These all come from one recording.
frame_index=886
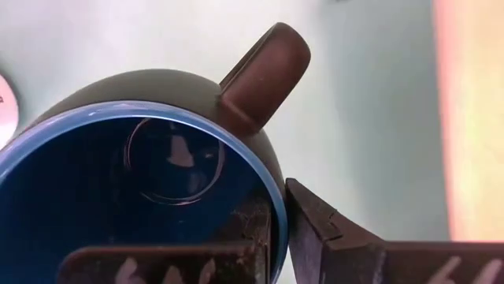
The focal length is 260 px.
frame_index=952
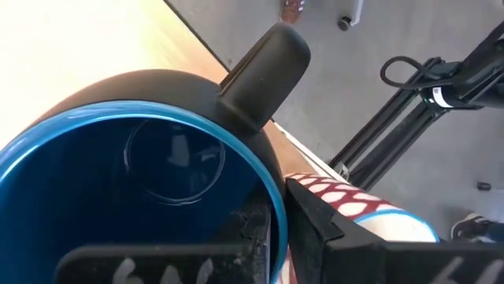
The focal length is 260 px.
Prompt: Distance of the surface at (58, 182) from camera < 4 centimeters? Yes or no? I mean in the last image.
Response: no

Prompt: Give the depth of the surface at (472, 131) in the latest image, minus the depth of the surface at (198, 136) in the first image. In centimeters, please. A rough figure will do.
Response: 138

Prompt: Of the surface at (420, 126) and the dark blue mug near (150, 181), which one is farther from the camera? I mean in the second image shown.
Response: surface at (420, 126)

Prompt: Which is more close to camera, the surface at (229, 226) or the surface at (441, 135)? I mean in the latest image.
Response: surface at (229, 226)

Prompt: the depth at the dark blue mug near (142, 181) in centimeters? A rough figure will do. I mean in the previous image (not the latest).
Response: 14

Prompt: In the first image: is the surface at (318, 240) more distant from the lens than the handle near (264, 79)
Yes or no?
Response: no

